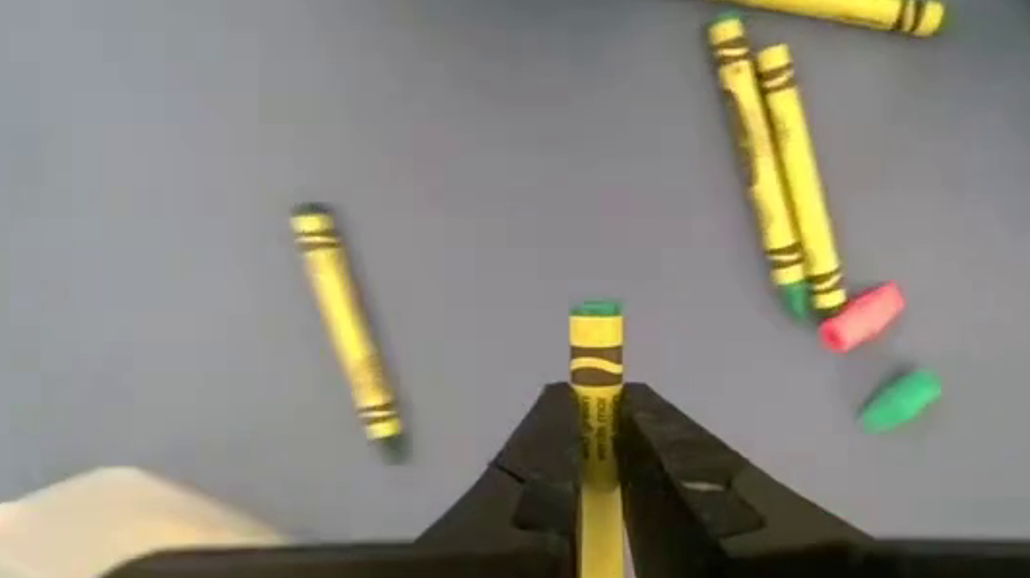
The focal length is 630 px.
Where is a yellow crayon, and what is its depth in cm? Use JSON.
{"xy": [319, 241], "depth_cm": 19.9}
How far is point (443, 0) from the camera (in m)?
0.185
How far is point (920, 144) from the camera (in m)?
0.183
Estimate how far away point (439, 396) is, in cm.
21.3
